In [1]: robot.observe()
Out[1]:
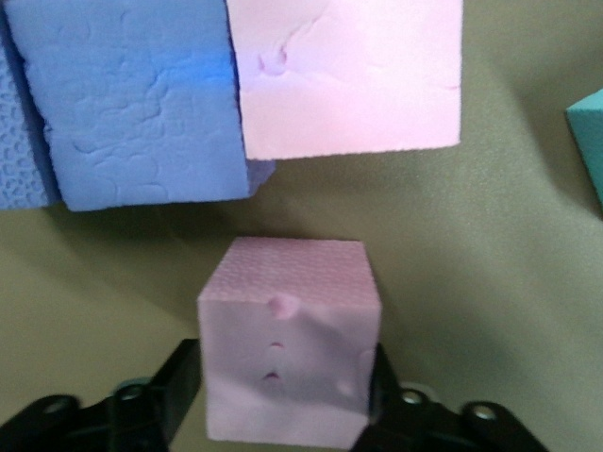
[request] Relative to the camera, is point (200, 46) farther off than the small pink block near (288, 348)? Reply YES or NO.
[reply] NO
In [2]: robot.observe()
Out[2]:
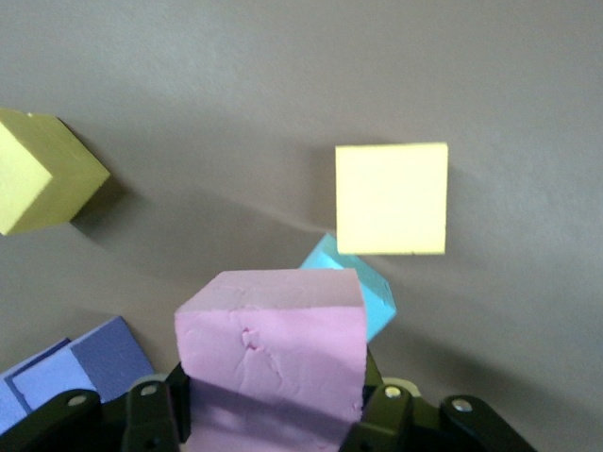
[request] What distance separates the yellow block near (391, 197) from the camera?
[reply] 7.9 inches
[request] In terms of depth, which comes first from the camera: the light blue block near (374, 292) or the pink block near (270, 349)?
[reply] the pink block
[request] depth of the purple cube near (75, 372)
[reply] 10.2 inches
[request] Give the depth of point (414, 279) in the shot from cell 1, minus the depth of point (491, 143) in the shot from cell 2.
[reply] -2.8 inches
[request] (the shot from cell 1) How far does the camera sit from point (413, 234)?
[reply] 6.7 inches
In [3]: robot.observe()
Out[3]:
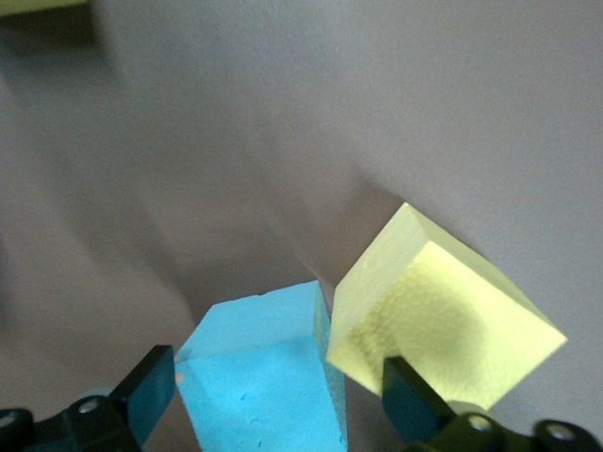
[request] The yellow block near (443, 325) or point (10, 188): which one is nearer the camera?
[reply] the yellow block near (443, 325)
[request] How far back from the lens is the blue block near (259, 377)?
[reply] 5.7 inches
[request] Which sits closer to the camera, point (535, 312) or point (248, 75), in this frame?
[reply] point (535, 312)
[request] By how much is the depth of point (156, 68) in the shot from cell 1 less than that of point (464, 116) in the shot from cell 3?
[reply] 2.9 inches
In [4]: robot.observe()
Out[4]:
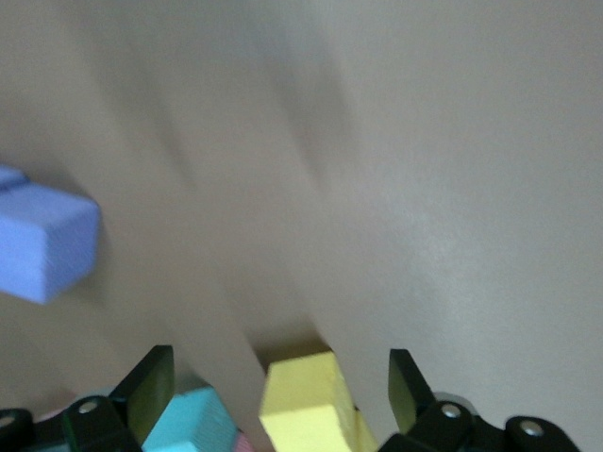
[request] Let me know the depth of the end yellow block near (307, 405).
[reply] 10.5 inches
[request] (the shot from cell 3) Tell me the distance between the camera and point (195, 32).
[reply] 7.0 inches
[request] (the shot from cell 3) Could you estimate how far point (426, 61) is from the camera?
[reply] 6.7 inches
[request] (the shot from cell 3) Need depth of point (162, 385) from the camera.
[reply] 5.5 inches
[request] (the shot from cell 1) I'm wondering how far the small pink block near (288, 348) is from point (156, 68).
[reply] 3.7 inches
